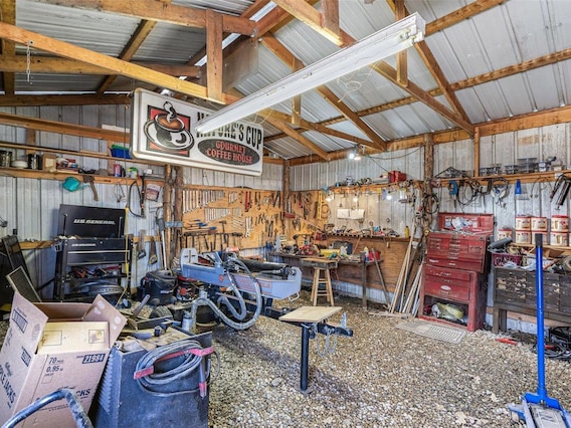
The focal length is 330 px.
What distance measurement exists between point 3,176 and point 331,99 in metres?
5.24

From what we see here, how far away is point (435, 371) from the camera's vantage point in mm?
3553

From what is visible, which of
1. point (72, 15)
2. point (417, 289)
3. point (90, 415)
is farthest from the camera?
point (417, 289)

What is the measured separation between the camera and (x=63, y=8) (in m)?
2.91

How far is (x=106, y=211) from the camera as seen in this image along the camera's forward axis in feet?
18.3

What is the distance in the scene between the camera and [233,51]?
14.8 ft

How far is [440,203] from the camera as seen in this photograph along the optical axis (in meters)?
5.79

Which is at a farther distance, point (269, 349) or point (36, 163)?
point (36, 163)

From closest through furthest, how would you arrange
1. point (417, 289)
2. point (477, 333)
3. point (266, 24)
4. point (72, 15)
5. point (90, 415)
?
1. point (90, 415)
2. point (72, 15)
3. point (266, 24)
4. point (477, 333)
5. point (417, 289)

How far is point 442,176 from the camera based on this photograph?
5.74 m

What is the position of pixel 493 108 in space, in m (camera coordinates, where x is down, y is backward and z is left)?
(-1.56, -4.95, -3.05)

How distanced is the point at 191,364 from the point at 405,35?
2479mm

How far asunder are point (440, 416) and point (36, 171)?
627 centimetres

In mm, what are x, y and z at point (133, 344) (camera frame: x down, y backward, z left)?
(793, -1987, 928)

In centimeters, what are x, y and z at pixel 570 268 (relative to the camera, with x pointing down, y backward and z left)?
(67, -413, -347)

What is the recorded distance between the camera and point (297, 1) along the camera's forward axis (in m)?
2.43

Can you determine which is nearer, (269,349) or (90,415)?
(90,415)

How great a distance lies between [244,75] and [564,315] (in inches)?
199

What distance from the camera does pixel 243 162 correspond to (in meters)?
5.23

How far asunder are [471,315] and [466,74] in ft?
11.0

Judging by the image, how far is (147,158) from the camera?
13.0ft

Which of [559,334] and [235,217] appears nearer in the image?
[559,334]

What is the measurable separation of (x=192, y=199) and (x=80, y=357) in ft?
17.2
